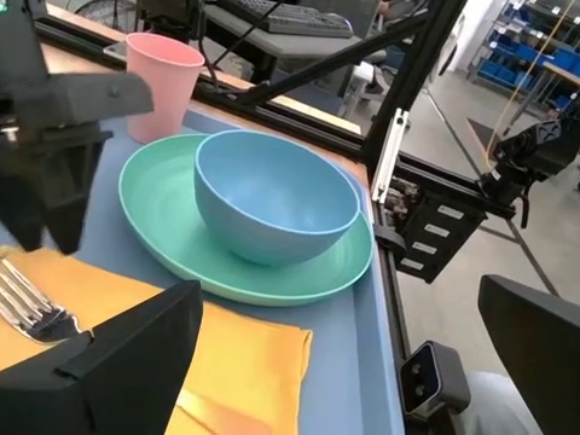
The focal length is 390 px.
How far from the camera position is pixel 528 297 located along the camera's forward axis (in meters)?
0.086

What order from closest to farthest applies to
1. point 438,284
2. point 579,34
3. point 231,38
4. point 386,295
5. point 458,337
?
point 386,295 → point 231,38 → point 458,337 → point 438,284 → point 579,34

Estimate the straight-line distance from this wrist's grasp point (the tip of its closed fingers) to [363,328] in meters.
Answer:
0.252

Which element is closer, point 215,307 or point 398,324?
point 215,307

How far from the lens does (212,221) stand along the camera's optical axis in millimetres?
324

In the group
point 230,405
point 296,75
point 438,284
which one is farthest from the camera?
point 438,284

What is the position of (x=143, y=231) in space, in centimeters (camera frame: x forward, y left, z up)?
(34.4, 12.8, -1.2)

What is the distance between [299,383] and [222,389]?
52 millimetres

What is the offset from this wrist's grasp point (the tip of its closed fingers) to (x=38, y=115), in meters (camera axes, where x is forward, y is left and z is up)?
(0.068, 0.126, 0.066)

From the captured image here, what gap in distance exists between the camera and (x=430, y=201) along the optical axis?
68.6 cm

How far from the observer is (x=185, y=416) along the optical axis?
23.5 centimetres

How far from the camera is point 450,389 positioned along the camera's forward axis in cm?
26.4

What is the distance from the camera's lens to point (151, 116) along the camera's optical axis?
453 millimetres

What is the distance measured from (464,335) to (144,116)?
1.834m

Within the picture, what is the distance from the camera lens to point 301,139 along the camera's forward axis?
648 millimetres

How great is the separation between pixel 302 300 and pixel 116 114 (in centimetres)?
19.2

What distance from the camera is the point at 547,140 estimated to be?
2.016 feet

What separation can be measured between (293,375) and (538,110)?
628.3 cm

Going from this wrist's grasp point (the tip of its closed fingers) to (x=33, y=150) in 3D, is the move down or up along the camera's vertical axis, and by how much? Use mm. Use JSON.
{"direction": "up", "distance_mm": 57}

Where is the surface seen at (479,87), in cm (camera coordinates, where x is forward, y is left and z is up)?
(584.4, -287.3, 197.3)

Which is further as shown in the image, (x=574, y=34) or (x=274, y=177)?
(x=574, y=34)

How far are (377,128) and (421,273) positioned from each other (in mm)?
312

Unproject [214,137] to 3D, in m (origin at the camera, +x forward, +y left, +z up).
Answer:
(0.360, 0.069, 0.073)

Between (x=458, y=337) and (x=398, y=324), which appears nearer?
(x=398, y=324)

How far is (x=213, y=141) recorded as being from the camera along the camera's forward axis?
0.361 m

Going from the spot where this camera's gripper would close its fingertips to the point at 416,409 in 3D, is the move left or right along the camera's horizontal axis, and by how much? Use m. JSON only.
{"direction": "right", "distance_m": 0.079}

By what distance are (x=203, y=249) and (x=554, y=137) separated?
0.583 meters
